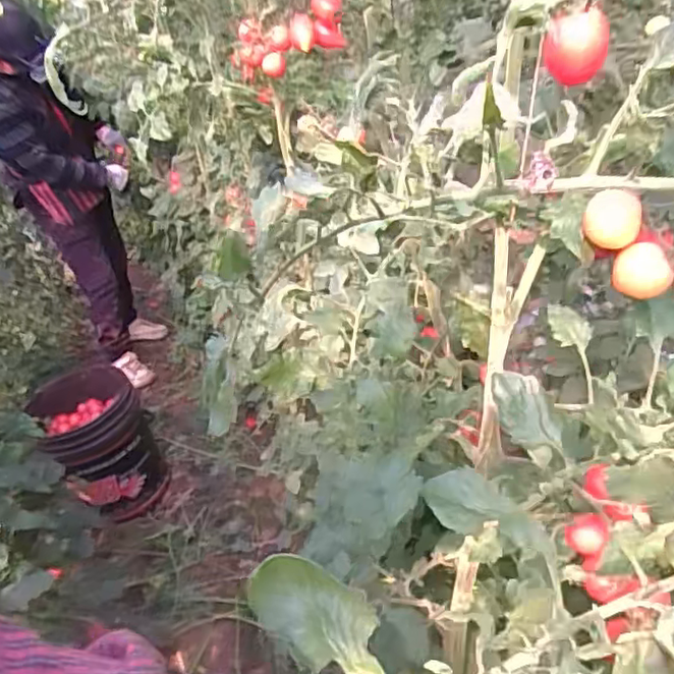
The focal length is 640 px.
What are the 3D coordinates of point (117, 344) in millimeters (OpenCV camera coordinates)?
(-885, 32, 2584)

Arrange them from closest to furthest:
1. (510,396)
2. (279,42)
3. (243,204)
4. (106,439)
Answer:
1. (510,396)
2. (279,42)
3. (243,204)
4. (106,439)

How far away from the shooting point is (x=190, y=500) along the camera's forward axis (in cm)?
191.7

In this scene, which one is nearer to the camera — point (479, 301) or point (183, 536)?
point (479, 301)

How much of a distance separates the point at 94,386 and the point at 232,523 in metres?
0.576

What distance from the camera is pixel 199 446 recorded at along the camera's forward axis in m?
2.105

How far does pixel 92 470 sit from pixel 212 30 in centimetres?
116.6

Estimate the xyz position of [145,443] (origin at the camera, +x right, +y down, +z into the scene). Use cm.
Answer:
(-54.5, 30.3, 181.6)

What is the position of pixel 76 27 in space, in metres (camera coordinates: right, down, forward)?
(-0.845, -1.003, 2.091)

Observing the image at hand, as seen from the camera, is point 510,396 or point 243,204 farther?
point 243,204

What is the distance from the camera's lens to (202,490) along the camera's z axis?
196.7cm

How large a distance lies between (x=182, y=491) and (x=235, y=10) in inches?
55.54

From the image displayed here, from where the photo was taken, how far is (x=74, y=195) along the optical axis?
91.70 inches

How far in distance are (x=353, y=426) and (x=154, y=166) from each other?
5.657 ft

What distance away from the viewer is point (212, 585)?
1.643m

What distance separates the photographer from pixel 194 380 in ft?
8.023

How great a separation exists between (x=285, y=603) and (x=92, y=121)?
94.98 inches

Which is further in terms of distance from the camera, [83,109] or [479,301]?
[83,109]

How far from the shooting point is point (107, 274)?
2.489 m

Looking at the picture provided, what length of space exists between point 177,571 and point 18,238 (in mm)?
1510

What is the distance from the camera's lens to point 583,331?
44.1 centimetres

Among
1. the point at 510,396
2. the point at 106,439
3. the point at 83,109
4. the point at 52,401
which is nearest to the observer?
the point at 510,396

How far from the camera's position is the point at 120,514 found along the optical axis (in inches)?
71.62
